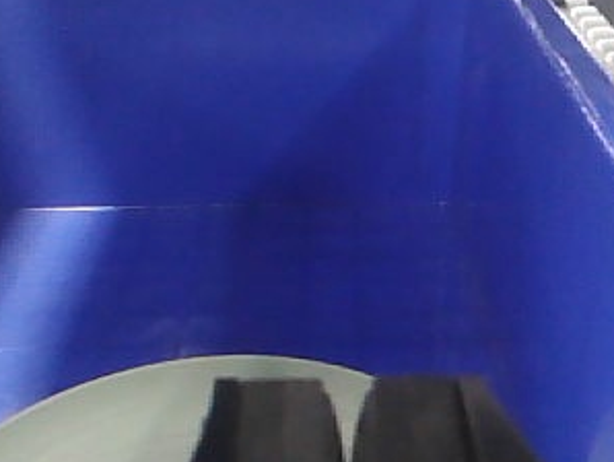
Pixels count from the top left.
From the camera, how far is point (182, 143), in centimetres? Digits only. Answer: 60.6
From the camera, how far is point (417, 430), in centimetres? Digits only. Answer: 9.9
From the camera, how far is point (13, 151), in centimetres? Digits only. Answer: 61.0
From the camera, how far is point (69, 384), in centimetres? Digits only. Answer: 46.3
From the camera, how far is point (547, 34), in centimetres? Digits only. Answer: 40.3
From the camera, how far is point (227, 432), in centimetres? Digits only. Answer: 10.0
